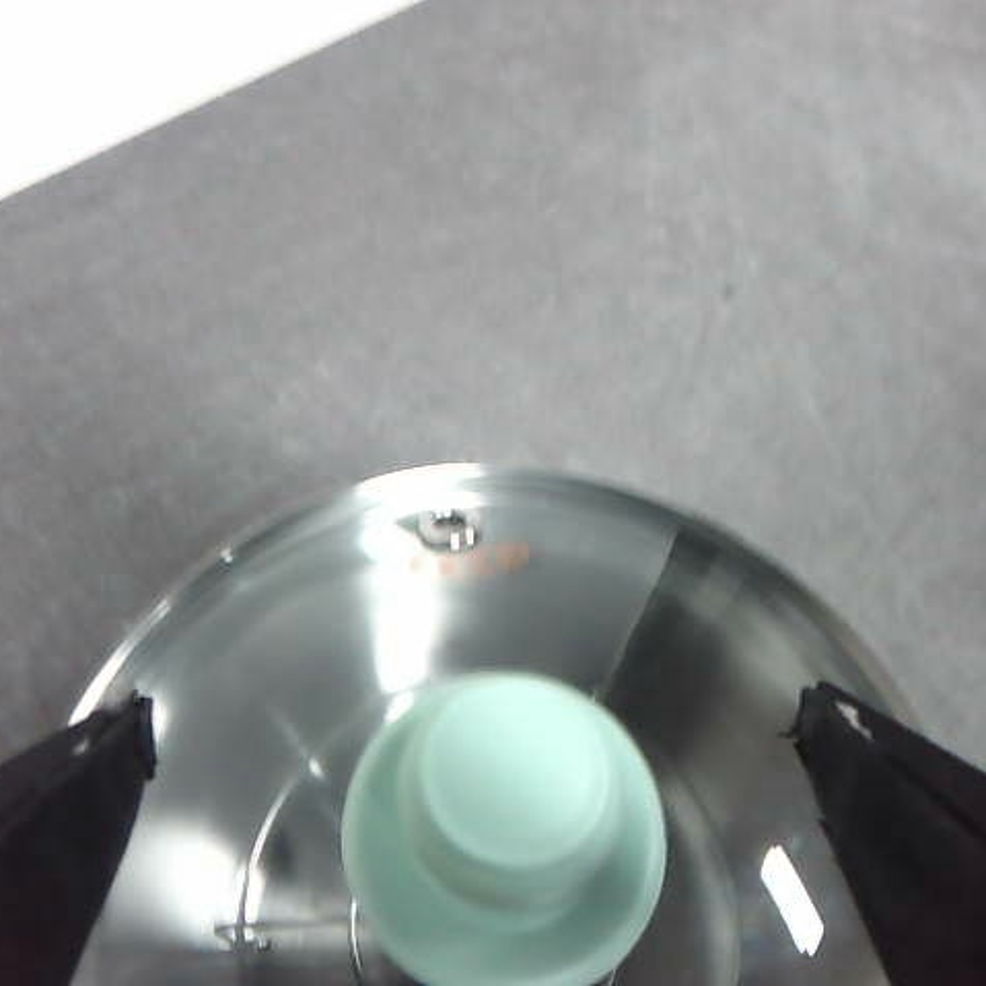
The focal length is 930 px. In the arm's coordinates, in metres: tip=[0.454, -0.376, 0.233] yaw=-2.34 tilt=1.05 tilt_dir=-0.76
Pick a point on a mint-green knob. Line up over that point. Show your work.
Mint-green knob: at (507, 826)
Spot straight below the gripper: (486, 739)
Gap right in the picture ~ 0.003 m
Gap up in the picture ~ -0.010 m
Picture right, in the arm's axes = (cos(yaw), sin(yaw)) = (cos(-2.34), sin(-2.34)) = (-0.696, -0.718)
Picture up, in the arm's axes = (-sin(yaw), cos(yaw)) = (0.718, -0.696)
Move = gap right * picture right + gap up * picture up = 0.003 * (-0.696, -0.718) + (-0.010) * (0.718, -0.696) = (-0.009, 0.005) m
New position = tip + move = (0.454, -0.376) + (-0.009, 0.005) = (0.445, -0.371) m
Length of the move = sqrt((-0.009)**2 + 0.005**2) = 0.010 m
Lined up to begin with (within 0.02 m)? 0.010 < 0.02, so yes
